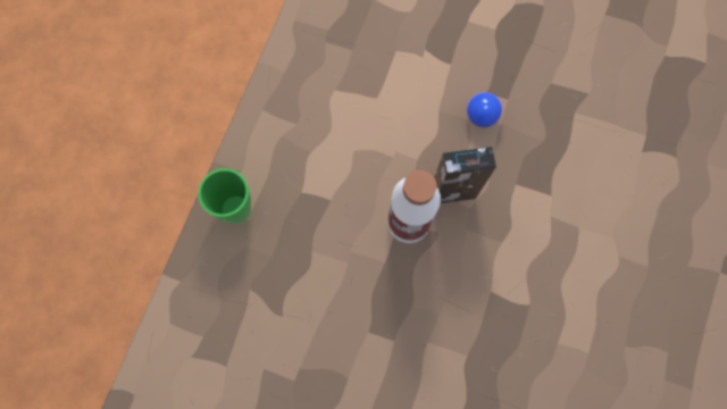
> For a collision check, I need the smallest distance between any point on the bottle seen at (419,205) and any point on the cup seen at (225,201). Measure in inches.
6 inches
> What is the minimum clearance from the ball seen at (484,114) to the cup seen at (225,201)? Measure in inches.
10 inches
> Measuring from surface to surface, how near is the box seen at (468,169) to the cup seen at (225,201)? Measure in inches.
8 inches
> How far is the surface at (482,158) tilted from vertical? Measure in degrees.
90°
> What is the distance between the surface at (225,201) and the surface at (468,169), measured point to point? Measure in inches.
11 inches
